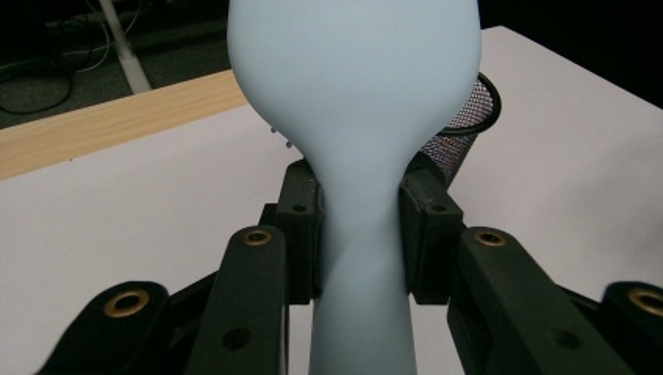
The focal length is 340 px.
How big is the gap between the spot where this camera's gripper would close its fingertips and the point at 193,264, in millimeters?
174

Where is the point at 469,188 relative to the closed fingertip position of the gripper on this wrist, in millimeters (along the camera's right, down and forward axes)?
(115, -1, 194)

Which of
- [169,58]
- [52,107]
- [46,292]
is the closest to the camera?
[46,292]

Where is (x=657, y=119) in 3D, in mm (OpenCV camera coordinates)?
(385, -81, 398)

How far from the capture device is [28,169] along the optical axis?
0.30 metres

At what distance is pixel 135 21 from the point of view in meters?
1.57

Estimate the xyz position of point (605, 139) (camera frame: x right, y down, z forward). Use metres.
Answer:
(0.299, -0.052, 0.366)

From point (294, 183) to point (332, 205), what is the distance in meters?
0.01

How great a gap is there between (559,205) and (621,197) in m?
0.07

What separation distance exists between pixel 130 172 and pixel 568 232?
0.37 meters

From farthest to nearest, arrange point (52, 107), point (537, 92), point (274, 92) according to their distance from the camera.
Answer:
point (52, 107), point (537, 92), point (274, 92)

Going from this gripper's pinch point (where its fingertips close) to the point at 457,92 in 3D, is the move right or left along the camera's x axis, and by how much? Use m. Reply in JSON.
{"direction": "right", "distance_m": 0.022}

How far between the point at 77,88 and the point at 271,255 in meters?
1.65

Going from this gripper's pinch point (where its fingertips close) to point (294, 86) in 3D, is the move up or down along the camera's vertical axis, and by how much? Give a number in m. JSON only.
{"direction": "up", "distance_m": 0.025}

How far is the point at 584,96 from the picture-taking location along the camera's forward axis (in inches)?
16.43

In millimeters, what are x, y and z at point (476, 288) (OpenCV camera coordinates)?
(28, 19, 65)

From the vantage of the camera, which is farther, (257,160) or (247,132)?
(247,132)

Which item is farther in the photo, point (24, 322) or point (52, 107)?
point (52, 107)

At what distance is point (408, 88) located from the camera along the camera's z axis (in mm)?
80

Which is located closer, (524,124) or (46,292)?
(46,292)

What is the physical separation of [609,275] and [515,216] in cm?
7.8

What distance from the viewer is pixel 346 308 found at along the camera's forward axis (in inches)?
3.12

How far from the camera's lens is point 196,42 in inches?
63.70

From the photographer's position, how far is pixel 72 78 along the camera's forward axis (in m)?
1.36

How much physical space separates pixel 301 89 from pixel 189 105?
34.0 cm

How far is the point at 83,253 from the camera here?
0.24 m

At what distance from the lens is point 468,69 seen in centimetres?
8.6
